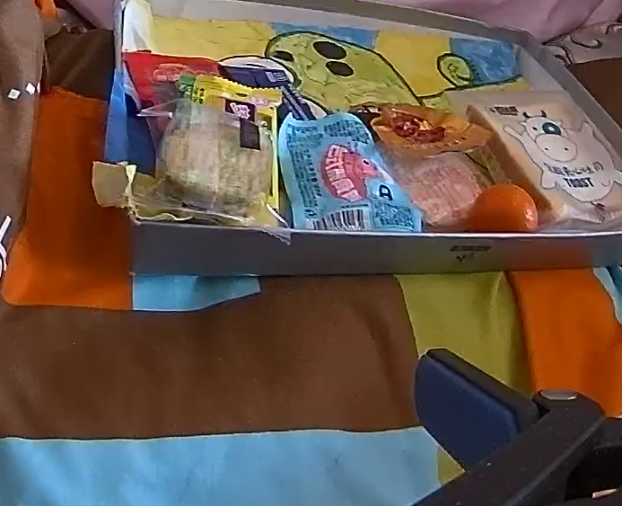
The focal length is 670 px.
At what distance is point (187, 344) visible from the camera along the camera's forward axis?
0.955 feet

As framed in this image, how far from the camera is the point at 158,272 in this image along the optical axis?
303mm

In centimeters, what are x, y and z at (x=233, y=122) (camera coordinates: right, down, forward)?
(-3.4, -5.9, 29.8)

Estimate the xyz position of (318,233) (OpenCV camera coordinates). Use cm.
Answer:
(0.3, -0.9, 29.7)

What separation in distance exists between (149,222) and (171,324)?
0.052 metres

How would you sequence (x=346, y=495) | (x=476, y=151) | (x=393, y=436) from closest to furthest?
(x=346, y=495), (x=393, y=436), (x=476, y=151)

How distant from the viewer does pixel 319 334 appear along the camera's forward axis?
30.7cm

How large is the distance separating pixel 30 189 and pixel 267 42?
9.06 inches

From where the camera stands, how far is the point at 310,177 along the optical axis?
13.39 inches

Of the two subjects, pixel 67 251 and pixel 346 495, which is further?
pixel 67 251

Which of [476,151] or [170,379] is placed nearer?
[170,379]

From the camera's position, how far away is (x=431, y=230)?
1.143ft

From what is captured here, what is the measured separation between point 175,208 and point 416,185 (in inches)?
5.66

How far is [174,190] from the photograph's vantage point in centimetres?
27.4

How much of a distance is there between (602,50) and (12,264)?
0.523 metres

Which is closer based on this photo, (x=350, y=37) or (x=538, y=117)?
(x=538, y=117)

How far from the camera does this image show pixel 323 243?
12.09 inches

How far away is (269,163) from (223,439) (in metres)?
0.120

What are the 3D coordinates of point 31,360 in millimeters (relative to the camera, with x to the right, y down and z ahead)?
(-112, 46, 254)

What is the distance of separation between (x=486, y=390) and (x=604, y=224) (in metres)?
0.292

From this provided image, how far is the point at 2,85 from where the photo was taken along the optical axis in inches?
10.71

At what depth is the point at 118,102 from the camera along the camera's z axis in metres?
0.319

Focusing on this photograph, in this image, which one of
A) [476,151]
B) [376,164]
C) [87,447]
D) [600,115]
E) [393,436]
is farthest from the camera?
[600,115]
